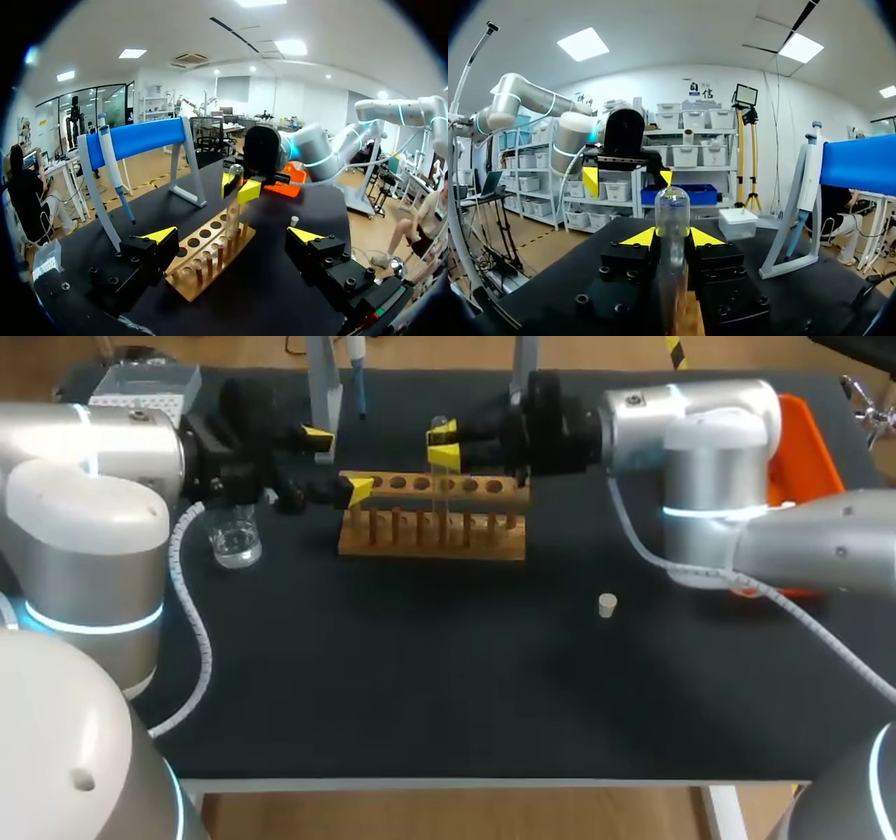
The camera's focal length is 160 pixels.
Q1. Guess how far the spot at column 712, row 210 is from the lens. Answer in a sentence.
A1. Along the camera's viewing axis, the spot at column 712, row 210 is 2.12 m out.

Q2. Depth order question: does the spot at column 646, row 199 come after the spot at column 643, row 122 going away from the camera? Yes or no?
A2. yes

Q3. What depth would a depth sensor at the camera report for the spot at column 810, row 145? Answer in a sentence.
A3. The distance from the camera to the spot at column 810, row 145 is 0.18 m.

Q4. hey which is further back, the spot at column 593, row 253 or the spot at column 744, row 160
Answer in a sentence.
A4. Between the spot at column 593, row 253 and the spot at column 744, row 160, the object deeper in the scene is the spot at column 744, row 160.

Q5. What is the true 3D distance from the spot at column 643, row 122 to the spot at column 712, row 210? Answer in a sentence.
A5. A string stretched from the spot at column 643, row 122 to the spot at column 712, row 210 would measure 2.05 m.

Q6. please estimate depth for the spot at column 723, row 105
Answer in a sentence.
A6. Along the camera's viewing axis, the spot at column 723, row 105 is 2.25 m out.

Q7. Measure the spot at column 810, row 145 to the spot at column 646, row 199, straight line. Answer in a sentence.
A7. Going straight from the spot at column 810, row 145 to the spot at column 646, row 199 covers 1.72 m.

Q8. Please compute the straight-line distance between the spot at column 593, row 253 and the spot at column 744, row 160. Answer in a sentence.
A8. Measured in 3D, the distance from the spot at column 593, row 253 to the spot at column 744, row 160 is 2.25 m.

